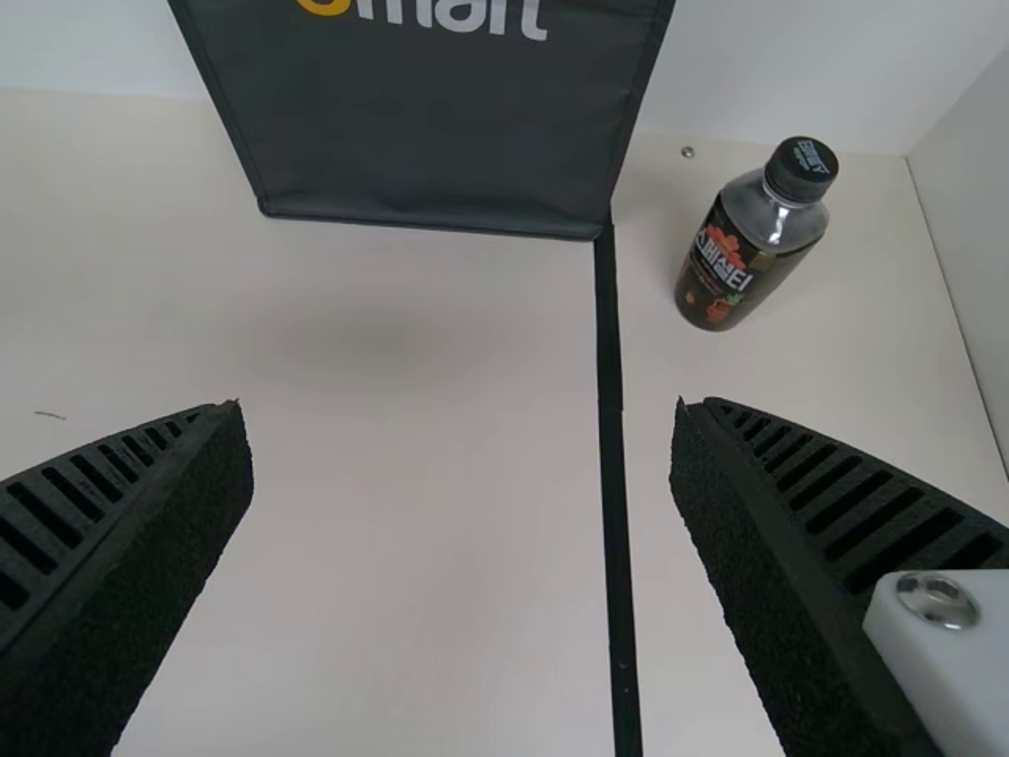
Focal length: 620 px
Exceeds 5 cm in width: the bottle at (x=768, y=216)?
Yes
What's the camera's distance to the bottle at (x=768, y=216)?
39.3 cm
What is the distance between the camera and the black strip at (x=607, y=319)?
50.5 cm
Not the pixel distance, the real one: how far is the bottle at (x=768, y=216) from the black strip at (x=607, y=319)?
15.1 cm
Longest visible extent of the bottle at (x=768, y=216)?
16.2 cm
